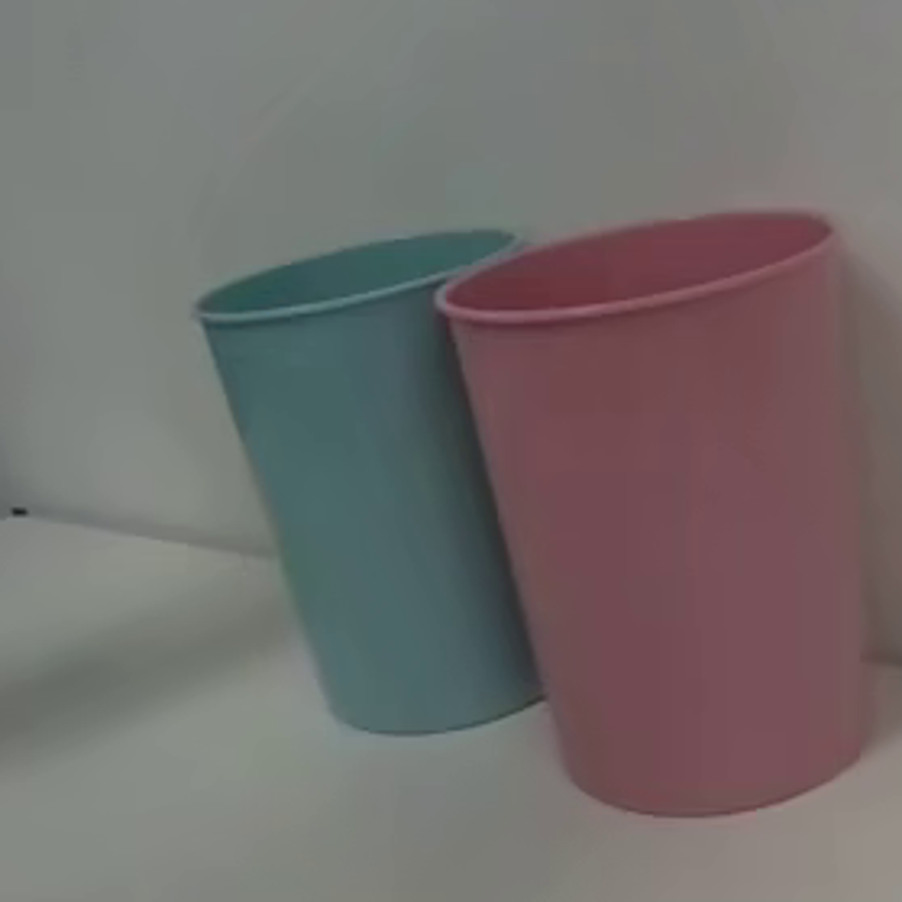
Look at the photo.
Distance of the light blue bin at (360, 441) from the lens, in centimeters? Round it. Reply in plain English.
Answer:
The light blue bin at (360, 441) sits 58 centimeters from the camera.
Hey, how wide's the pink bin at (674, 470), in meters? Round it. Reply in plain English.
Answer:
The pink bin at (674, 470) is roughly 0.15 meters across.
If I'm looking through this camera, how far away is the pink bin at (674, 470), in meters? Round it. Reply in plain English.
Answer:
The distance from the camera to the pink bin at (674, 470) is 0.47 meters.
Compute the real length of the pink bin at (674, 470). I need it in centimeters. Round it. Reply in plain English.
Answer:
Along its longest axis, the pink bin at (674, 470) measures 27 centimeters.
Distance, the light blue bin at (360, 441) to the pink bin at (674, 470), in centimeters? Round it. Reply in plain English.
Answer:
The estimated distance from the pink bin at (674, 470) to the light blue bin at (360, 441) is 17 centimeters.
